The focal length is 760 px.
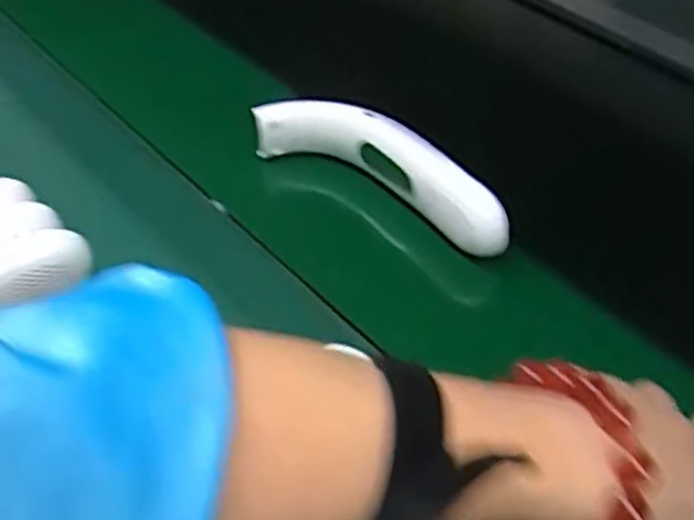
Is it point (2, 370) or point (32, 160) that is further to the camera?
point (32, 160)

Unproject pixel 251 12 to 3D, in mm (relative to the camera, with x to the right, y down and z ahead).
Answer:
(-253, -655, 2002)

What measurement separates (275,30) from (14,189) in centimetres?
166.0

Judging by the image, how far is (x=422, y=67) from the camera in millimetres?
1919

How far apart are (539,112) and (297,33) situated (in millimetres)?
778

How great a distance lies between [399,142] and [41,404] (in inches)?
14.84

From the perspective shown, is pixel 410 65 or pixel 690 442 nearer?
pixel 690 442

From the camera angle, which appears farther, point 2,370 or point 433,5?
point 433,5

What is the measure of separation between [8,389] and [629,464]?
0.643 feet

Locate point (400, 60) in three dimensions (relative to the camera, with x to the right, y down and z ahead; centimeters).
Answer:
(14.0, -52.1, 197.0)

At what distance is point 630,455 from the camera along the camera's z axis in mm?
257

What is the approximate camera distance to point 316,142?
0.56 metres

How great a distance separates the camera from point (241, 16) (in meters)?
2.00

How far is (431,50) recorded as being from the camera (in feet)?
6.20

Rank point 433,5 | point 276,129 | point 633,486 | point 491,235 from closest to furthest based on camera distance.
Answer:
point 633,486 → point 491,235 → point 276,129 → point 433,5

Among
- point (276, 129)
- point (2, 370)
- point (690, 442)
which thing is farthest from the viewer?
point (276, 129)

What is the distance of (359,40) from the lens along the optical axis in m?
2.02

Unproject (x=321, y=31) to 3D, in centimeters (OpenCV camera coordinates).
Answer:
(-6.7, -60.9, 201.7)

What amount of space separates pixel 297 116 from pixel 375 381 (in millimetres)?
342

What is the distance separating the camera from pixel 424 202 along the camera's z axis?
0.51 m

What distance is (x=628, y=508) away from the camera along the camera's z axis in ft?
0.83

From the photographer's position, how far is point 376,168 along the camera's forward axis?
21.69 inches

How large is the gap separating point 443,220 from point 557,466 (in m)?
0.27
